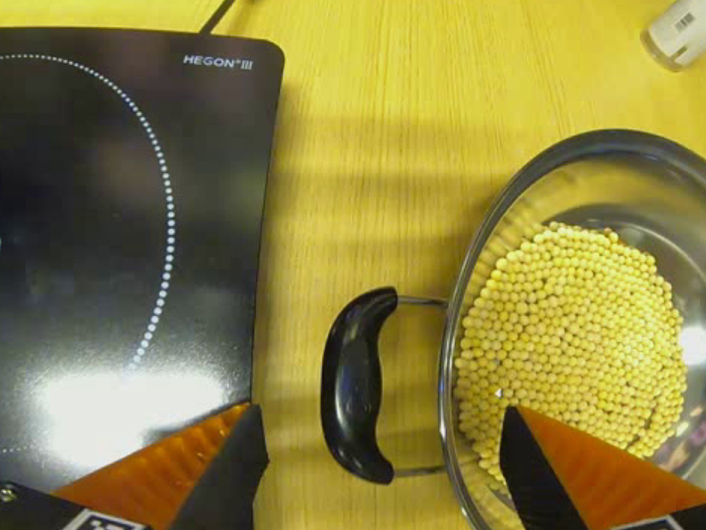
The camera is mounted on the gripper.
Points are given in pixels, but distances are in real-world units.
**I want to know how far the point at (136, 362) is from the point at (569, 154).**
approx. 206 millimetres

**Who's closer to the camera, the point at (136, 362) or the point at (390, 191)?**
the point at (136, 362)

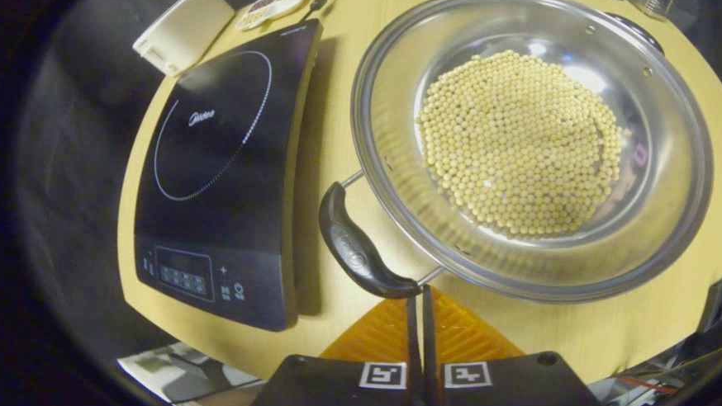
**I want to know how far the point at (282, 235) is from the point at (555, 284).**
approx. 178 millimetres

**Who's closer to the camera, the point at (328, 158) or the point at (555, 284)?**
the point at (555, 284)

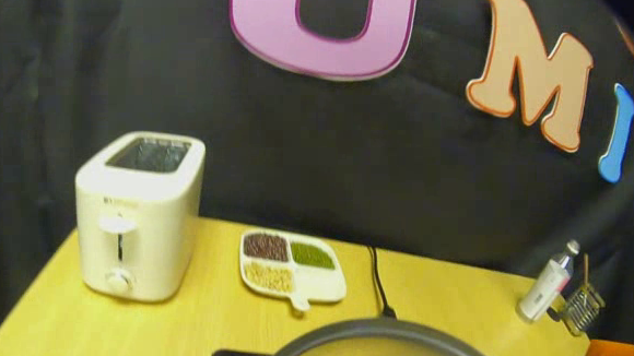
**I want to know how far the point at (329, 135) is from the point at (289, 260).**
approx. 224 millimetres

